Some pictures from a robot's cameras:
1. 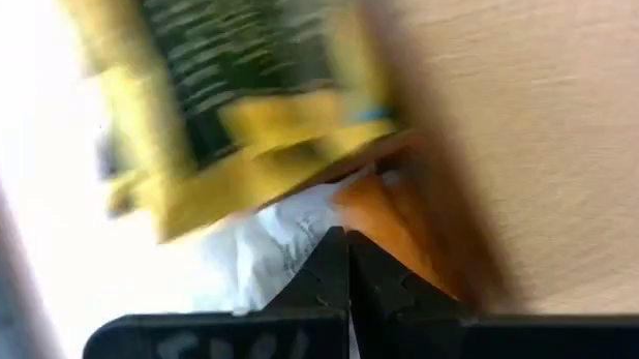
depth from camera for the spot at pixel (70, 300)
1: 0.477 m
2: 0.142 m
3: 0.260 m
3
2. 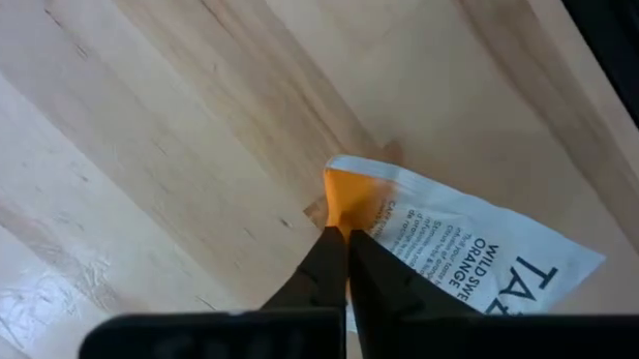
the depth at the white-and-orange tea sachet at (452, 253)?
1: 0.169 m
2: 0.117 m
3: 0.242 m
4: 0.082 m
2
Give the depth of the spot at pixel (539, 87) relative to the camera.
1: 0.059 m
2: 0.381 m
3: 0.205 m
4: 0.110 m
4
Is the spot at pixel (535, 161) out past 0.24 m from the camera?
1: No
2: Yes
1
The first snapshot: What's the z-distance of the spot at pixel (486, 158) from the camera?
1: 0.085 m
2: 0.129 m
2
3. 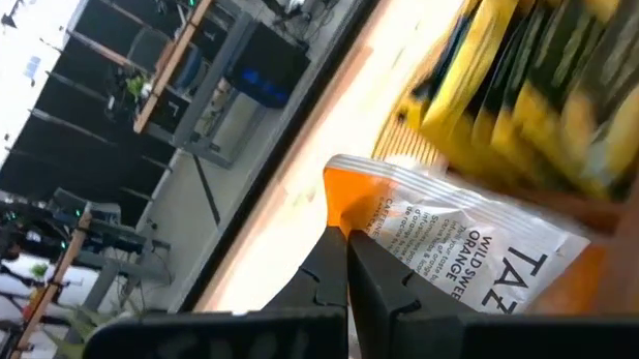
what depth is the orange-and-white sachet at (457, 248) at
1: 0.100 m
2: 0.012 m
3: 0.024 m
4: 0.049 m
1
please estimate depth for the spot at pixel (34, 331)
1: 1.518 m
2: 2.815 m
2
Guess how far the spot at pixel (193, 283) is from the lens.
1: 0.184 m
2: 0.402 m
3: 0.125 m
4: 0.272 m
2
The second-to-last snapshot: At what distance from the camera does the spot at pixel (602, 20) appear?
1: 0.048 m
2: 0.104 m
2
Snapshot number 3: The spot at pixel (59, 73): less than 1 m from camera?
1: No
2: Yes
1
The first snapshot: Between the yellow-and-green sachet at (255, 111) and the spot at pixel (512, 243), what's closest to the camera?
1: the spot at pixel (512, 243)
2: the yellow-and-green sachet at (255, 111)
2
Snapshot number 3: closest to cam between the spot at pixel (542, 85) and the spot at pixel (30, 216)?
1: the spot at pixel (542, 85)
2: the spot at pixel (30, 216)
1
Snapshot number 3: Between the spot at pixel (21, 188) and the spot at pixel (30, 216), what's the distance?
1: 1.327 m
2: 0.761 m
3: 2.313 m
1
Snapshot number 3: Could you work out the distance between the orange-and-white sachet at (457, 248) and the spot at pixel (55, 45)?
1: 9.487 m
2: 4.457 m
2
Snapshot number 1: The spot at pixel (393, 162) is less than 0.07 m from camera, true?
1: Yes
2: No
2
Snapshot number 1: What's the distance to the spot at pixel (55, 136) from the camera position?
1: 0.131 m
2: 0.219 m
2
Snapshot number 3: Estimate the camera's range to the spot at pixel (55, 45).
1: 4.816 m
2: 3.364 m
2
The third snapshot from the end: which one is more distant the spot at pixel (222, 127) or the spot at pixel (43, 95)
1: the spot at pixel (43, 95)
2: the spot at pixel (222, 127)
1
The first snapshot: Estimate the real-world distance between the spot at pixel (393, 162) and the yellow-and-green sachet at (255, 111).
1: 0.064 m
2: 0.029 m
1
